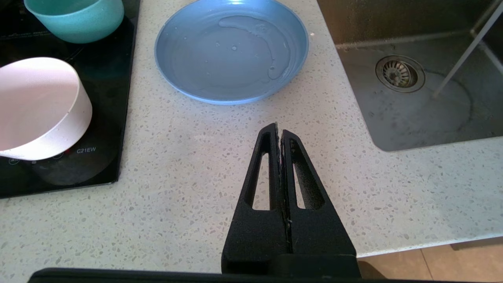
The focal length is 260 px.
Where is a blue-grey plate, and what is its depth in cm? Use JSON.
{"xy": [233, 42], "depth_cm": 37.8}
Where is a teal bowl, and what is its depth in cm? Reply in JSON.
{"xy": [81, 21], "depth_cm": 33.7}
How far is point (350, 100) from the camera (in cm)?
32.9
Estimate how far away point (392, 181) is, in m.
0.28
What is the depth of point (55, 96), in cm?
32.9
